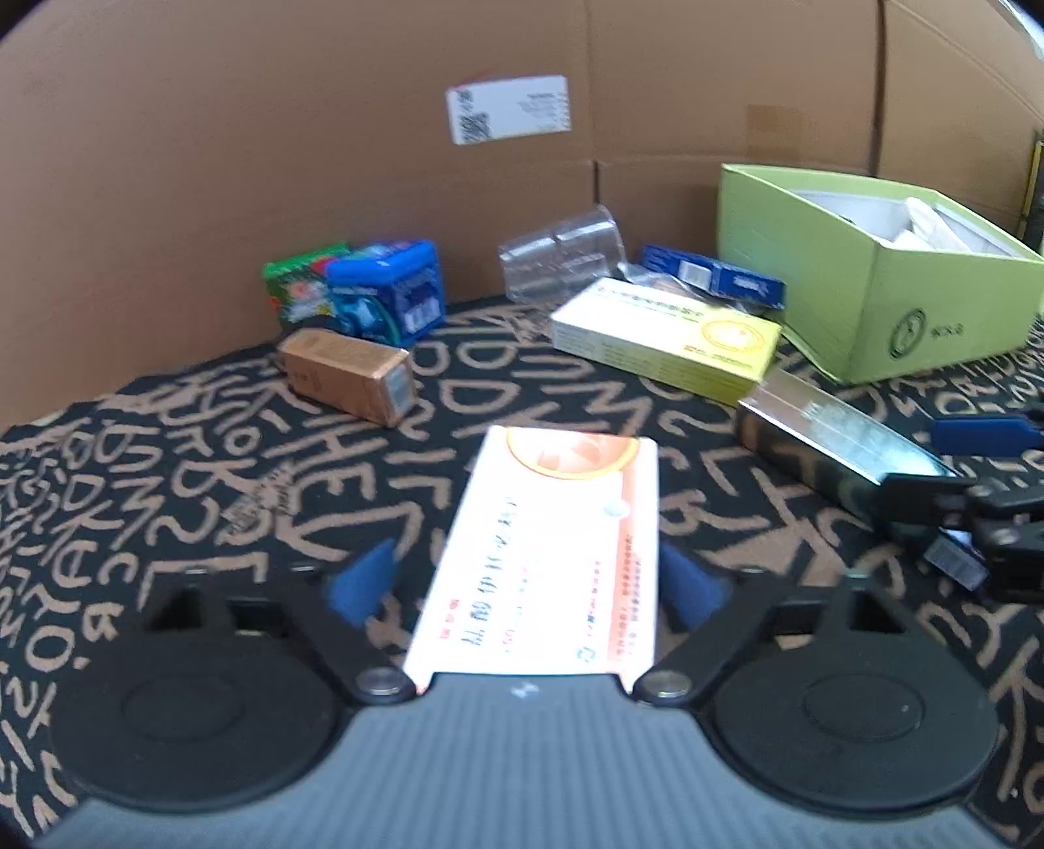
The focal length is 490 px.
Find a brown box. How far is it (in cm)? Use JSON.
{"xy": [364, 379], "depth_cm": 22.1}
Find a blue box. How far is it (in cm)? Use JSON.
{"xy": [708, 275], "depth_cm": 27.0}
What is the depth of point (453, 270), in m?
0.338
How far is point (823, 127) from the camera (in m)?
0.327
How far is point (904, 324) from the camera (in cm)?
21.3
